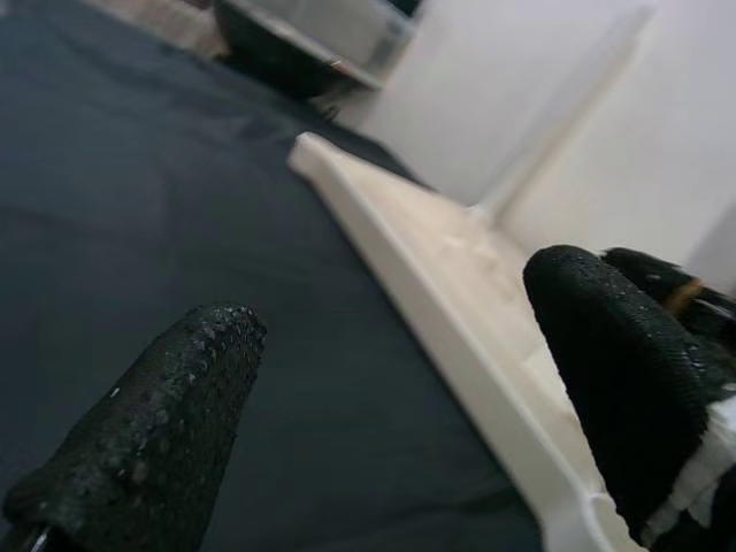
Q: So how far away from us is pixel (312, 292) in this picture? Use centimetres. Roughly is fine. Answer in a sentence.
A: From where the picture was taken, pixel (312, 292) is about 33 cm away.
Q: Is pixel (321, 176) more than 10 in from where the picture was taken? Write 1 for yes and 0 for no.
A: 1
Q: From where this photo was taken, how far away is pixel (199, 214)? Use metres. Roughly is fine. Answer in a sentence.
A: Relative to the camera, pixel (199, 214) sits at a depth of 0.33 m.
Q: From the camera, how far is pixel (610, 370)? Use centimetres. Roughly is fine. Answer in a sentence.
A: From the viewpoint of this photo, pixel (610, 370) is 7 cm away.
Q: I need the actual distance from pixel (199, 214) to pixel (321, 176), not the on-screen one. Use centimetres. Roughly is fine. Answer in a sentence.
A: In the real scene, pixel (199, 214) and pixel (321, 176) are separated by 21 cm, point to point.
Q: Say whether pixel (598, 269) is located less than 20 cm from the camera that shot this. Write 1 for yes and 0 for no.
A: 1
